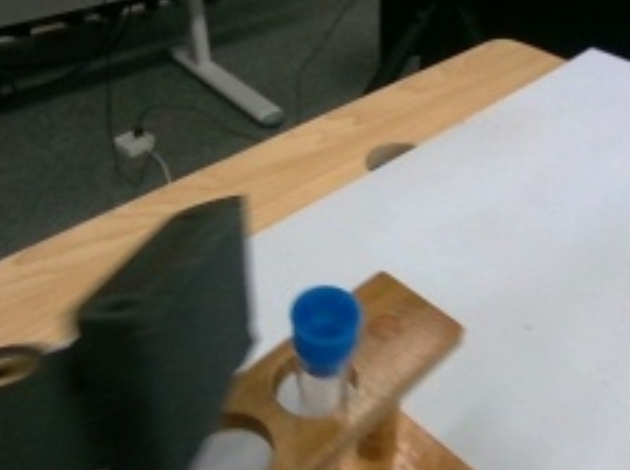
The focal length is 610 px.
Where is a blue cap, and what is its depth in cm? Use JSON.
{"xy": [326, 311], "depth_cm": 14.1}
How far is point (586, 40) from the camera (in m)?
1.241
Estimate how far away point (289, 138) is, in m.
0.452
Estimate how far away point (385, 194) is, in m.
0.377
